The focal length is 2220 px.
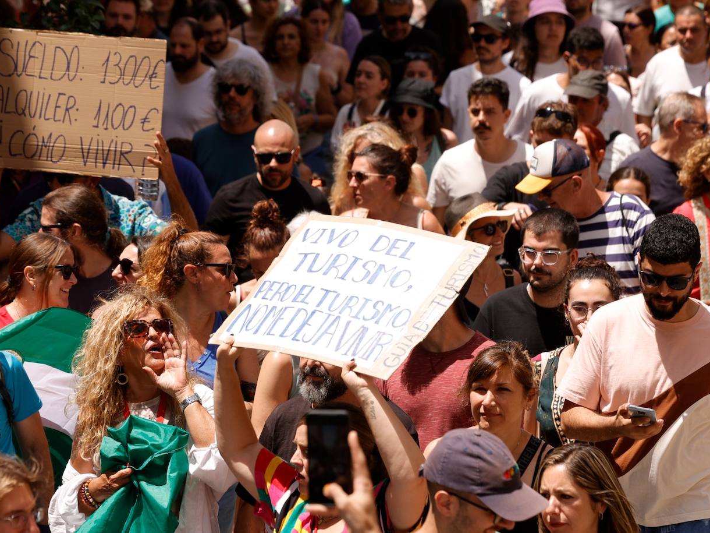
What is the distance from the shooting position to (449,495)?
6.63 meters

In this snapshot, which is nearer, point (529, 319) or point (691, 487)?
point (691, 487)

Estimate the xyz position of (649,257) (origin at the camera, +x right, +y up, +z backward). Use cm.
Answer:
(114, 3, -859)

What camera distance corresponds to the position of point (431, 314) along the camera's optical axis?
25.7ft

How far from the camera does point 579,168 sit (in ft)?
41.7

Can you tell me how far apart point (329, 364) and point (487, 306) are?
2712mm

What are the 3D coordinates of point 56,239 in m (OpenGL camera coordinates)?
(-1.53, 0.14, -11.36)

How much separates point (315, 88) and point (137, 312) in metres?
11.2

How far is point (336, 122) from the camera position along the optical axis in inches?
742

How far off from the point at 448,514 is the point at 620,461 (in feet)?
8.24

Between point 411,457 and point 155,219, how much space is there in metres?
6.31

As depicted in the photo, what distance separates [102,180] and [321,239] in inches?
254

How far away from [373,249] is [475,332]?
4.51ft

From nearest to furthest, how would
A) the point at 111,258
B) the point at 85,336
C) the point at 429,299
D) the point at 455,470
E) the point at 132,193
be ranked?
the point at 455,470
the point at 429,299
the point at 85,336
the point at 111,258
the point at 132,193

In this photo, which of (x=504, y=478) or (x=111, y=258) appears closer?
(x=504, y=478)

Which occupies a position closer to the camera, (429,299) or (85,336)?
(429,299)

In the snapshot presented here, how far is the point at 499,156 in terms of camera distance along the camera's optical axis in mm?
15593

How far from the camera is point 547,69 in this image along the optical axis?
19.9 metres

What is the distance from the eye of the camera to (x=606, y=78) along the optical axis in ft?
57.6

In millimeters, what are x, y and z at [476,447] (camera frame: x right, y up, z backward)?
(365, -542, -6678)

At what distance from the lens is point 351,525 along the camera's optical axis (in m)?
6.12

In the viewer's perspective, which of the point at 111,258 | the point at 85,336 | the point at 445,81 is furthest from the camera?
the point at 445,81

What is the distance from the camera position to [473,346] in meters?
9.48
